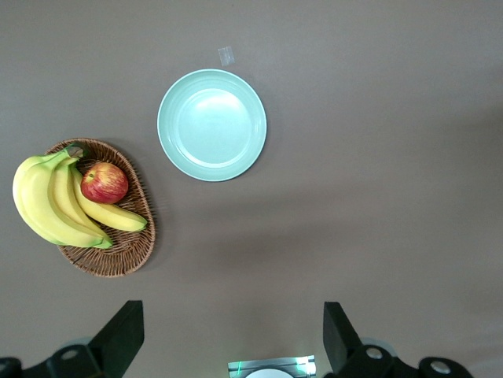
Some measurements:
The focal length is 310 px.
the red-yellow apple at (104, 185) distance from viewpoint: 20.6 inches
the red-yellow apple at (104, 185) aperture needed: 3.0 inches
